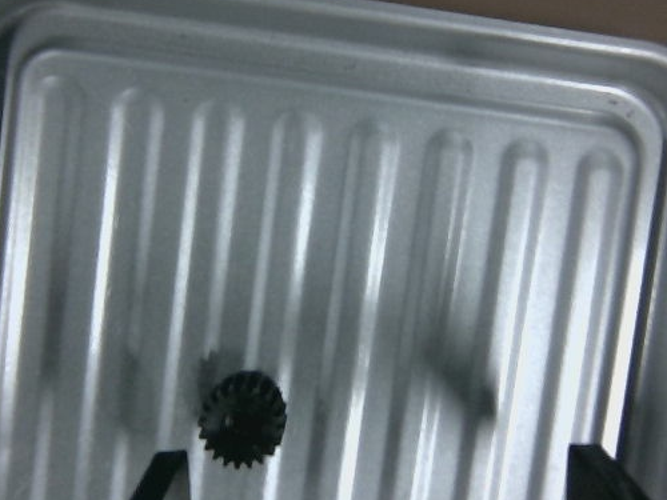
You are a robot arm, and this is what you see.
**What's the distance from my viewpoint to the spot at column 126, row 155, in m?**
Approximately 0.153 m

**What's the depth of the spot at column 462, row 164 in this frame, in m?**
Approximately 0.157 m

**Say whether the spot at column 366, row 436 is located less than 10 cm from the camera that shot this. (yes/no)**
No

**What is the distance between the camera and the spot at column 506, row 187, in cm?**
Approximately 15.8 cm

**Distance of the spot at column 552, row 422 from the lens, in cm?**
Approximately 16.4 cm

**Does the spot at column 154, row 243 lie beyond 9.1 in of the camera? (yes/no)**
No

